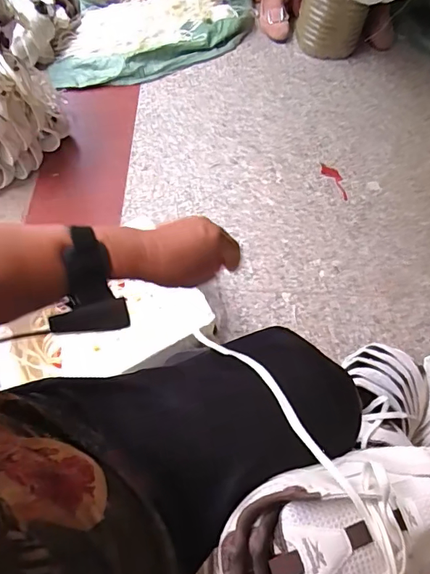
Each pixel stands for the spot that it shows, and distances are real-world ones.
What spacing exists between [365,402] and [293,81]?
3.226 ft

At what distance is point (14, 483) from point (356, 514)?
258 mm

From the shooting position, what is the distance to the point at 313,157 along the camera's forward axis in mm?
1185

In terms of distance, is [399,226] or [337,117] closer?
[399,226]

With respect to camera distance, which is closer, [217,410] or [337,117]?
[217,410]

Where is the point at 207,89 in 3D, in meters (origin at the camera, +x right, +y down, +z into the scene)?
(-0.023, -0.560, 1.247)

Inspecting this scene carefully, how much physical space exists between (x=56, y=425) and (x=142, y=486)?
85mm

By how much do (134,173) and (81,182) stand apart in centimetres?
20.1

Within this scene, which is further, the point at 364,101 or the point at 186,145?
the point at 364,101

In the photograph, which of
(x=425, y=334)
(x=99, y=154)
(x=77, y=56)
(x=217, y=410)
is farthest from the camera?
(x=77, y=56)

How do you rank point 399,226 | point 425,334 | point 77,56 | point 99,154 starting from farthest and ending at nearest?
point 77,56 → point 99,154 → point 399,226 → point 425,334

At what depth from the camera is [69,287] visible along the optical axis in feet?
1.328

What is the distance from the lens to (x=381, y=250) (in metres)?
1.061

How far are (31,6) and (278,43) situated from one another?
29.25 inches

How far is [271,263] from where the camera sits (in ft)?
3.348

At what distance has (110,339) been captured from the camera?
34.05 inches

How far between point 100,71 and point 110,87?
6.0 cm

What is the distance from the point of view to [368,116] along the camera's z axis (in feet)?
4.140

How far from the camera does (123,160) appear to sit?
4.145 feet

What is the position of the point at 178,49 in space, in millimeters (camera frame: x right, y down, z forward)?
(-110, -715, 1314)

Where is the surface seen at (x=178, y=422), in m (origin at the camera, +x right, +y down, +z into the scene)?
(-0.032, 0.117, 0.407)

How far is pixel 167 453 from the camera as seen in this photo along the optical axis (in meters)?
0.393

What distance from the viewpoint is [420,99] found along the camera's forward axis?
4.307 feet
